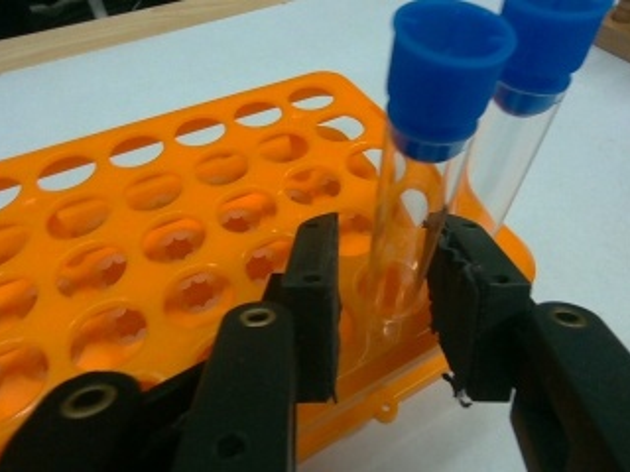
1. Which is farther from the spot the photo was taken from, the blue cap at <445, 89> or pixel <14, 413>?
pixel <14, 413>
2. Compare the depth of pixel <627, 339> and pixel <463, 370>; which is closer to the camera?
pixel <463, 370>
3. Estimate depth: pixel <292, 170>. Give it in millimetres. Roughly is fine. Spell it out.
one hundred forty-four millimetres
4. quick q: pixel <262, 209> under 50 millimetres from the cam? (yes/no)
no
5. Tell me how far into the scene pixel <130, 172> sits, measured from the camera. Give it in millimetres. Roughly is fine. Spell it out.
one hundred forty-five millimetres
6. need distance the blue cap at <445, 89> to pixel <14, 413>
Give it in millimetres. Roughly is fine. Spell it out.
one hundred nine millimetres
